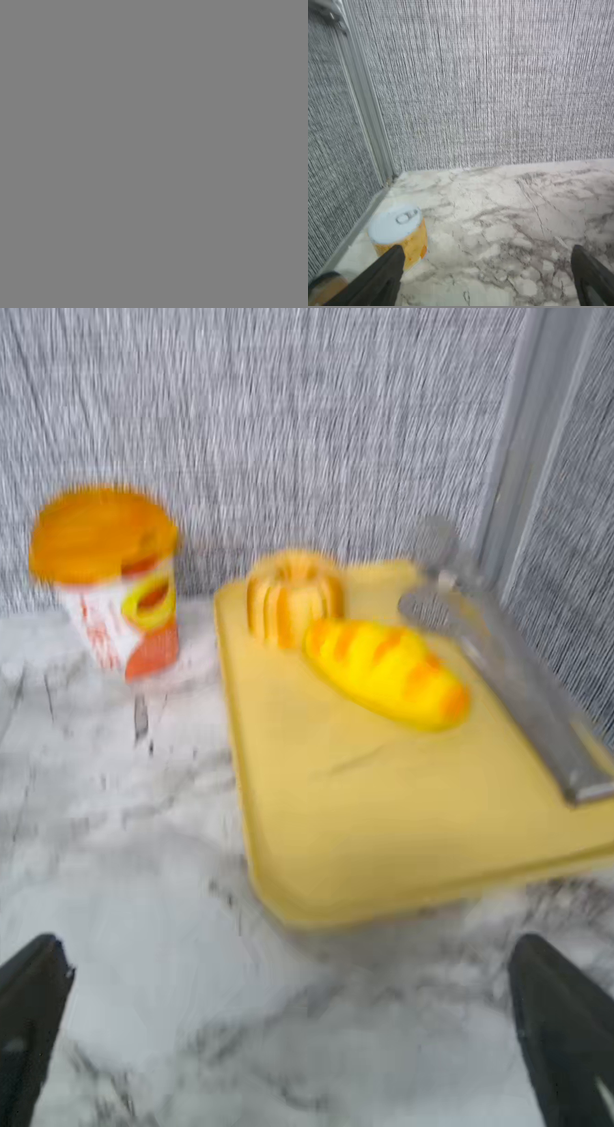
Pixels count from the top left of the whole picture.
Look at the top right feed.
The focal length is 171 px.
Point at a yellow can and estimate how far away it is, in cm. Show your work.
Pixel: (398, 233)
Endpoints: (388, 209), (413, 265)
Size in pixels = √((413 − 388)² + (265 − 209)²) = 61 px
Physical size ≈ 9.0 cm
Distance from the camera = focal length × physical size ÷ size in pixels = 171 × 9.0 ÷ 61 = 25.2 cm
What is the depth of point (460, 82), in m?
0.47
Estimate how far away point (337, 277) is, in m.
0.20
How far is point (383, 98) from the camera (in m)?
0.46
